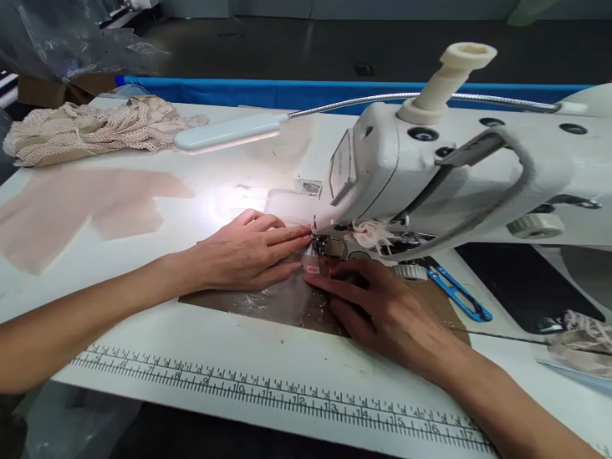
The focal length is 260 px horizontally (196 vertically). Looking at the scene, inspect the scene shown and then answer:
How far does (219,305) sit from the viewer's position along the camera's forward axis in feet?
0.901

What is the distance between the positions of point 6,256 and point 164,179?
8.78 inches

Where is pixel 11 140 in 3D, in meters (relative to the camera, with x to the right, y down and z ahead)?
(-0.385, -0.153, 0.243)

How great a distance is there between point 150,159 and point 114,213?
0.410 ft

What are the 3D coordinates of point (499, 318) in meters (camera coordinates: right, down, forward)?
(0.180, 0.111, 0.337)

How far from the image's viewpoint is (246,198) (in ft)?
1.125

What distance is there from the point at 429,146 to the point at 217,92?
1.846 ft

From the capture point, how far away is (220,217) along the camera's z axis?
0.321 metres

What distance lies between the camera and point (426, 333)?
10.15 inches

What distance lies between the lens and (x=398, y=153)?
126 millimetres

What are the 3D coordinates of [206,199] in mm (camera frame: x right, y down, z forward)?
(-132, -52, 329)

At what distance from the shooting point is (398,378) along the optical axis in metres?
0.284

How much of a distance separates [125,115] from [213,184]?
17.7 cm

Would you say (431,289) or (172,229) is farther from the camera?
(431,289)

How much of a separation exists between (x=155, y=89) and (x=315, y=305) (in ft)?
2.057

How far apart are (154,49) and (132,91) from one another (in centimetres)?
177.7

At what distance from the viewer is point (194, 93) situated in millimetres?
488

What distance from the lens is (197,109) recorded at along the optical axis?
39.8 cm

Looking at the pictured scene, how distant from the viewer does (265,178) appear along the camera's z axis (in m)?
0.364

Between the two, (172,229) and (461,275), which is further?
(461,275)
